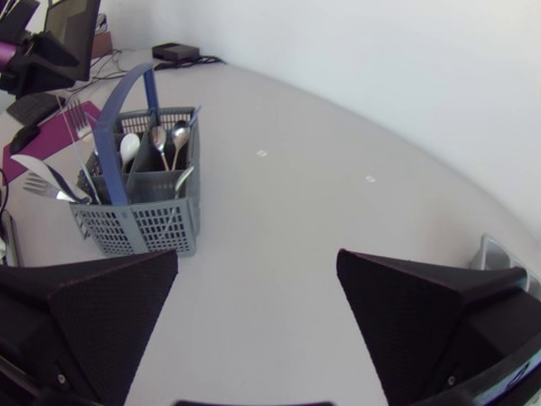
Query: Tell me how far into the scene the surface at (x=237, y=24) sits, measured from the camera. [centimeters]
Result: 80.2cm from the camera.
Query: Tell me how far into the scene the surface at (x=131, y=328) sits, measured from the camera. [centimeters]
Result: 6.9cm from the camera.
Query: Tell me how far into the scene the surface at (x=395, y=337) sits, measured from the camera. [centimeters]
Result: 7.0cm from the camera.
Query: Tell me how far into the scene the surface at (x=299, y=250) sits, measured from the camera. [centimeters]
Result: 37.1cm from the camera.
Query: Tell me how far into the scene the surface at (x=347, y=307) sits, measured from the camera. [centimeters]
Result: 31.5cm from the camera.
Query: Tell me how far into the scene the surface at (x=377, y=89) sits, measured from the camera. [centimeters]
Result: 64.6cm from the camera.
